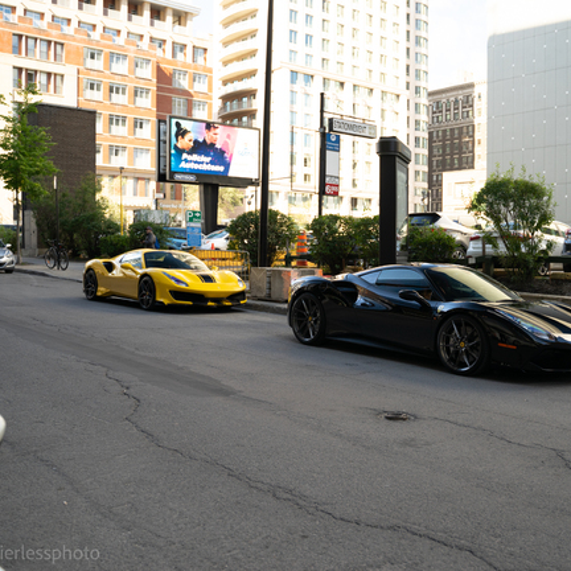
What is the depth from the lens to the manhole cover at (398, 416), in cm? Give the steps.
Edges: (383, 416), (410, 416)
Actual size parallel to the image plane ≈ 23.2 cm
Size in pixels = 410 - 383 = 27 px
Focal length ≈ 660 px
Distance from the camera = focal length * actual size / size in pixels = 660 * 23.2 / 27 = 567.1 cm
